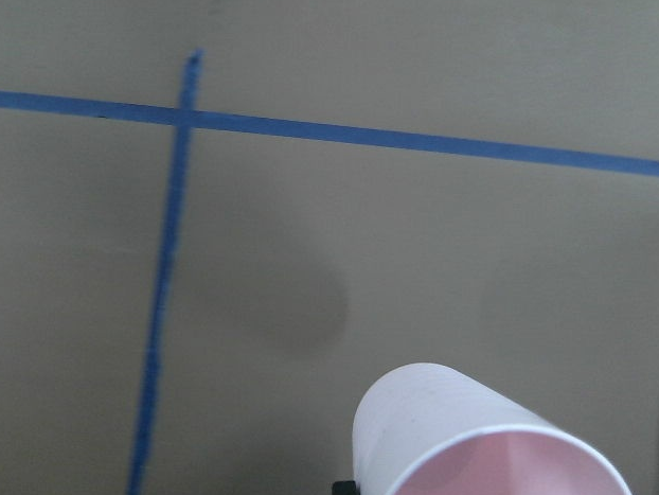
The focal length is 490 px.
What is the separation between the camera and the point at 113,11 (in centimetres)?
29.0

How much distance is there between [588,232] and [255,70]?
0.229m

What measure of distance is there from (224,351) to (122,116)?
151mm

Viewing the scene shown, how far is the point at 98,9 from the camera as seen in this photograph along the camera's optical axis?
28.9 centimetres

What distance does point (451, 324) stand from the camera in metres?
0.302

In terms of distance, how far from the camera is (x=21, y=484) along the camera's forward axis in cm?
28.1

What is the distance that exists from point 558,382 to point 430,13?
24.2 cm

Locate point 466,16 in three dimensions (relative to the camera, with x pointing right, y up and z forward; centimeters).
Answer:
(8.5, 14.3, 30.6)

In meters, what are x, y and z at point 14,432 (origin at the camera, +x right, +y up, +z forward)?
(-0.182, -0.107, 0.281)

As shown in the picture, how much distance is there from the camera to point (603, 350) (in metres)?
0.309

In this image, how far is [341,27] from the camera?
300 millimetres

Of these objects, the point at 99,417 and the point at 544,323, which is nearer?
the point at 99,417

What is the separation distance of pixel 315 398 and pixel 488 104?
209 millimetres

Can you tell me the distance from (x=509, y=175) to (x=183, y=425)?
0.247 metres

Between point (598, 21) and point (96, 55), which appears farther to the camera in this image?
point (598, 21)

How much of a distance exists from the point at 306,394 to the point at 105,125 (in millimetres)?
198

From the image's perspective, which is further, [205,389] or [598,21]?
[598,21]

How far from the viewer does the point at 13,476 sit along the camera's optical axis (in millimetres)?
281

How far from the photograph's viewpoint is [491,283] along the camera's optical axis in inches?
11.98

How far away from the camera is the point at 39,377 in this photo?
0.284 meters

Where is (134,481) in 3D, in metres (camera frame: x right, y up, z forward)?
(-0.114, -0.136, 0.286)
